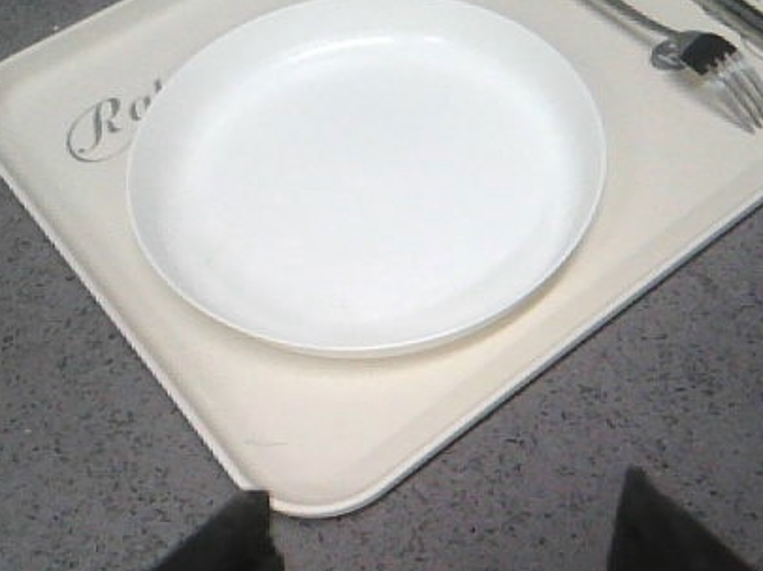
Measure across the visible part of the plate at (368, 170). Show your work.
True size ≈ 18.2 cm
Edge pixels: (129, 174), (603, 174)
Size in the image = 603 - 129 = 474 px
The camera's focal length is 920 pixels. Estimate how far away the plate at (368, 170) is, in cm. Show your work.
Depth = focal length * true size / size in the image = 920 * 18.2 / 474 = 35.3 cm
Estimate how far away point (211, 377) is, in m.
0.33
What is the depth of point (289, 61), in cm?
40.4
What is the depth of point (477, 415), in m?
0.31
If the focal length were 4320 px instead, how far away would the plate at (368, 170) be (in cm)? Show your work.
Depth = focal length * true size / size in the image = 4320 * 18.2 / 474 = 165.9 cm
